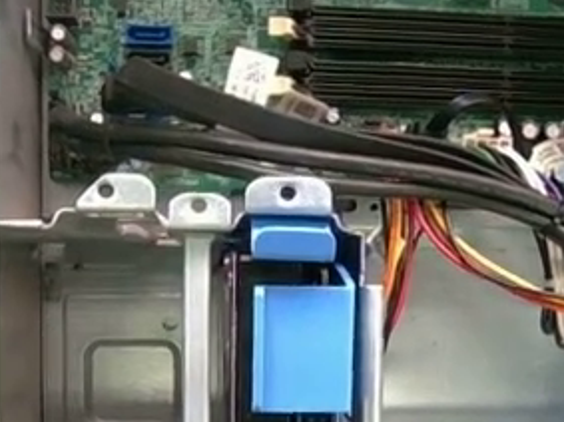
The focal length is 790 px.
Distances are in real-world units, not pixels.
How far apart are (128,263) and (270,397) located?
16.4 cm

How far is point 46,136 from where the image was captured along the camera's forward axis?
29.2 cm

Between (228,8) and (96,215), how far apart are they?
162mm

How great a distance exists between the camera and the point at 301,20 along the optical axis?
0.297 meters

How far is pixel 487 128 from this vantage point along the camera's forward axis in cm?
29.9

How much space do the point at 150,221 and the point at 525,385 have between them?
0.213m

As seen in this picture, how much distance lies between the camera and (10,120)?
25.0cm

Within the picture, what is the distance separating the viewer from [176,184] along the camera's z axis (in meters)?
0.302

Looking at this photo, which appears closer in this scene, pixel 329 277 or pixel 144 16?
pixel 329 277

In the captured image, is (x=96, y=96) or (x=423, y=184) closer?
(x=423, y=184)

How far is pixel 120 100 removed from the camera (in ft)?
0.898

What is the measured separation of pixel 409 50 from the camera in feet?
1.002

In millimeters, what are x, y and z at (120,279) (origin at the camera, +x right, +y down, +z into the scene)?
(-64, 27, 310)

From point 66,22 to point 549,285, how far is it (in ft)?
0.639

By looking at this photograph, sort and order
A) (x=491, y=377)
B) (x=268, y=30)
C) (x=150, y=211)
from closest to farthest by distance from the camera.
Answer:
(x=150, y=211)
(x=268, y=30)
(x=491, y=377)

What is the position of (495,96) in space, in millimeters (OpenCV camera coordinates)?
(80, -42, 301)

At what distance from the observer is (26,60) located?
10.81 inches

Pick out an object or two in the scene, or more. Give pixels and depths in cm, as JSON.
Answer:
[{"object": "disk", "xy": [301, 343], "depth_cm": 16.0}]
